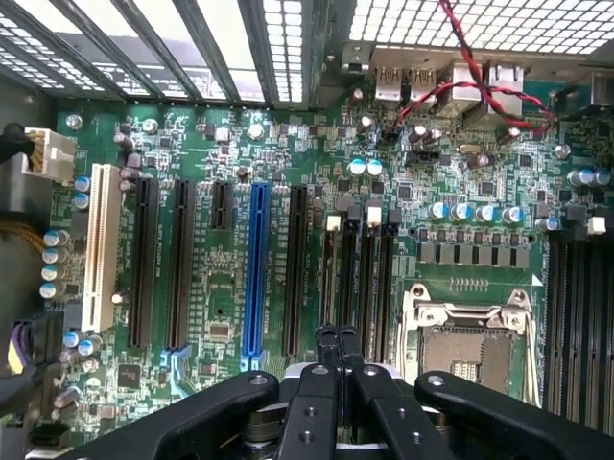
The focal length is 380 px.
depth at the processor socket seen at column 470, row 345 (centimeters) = 20.4
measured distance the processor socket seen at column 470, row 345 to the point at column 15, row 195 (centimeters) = 25.2
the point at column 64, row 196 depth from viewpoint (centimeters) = 20.5
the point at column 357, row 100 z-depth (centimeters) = 19.9
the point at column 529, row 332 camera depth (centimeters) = 20.3
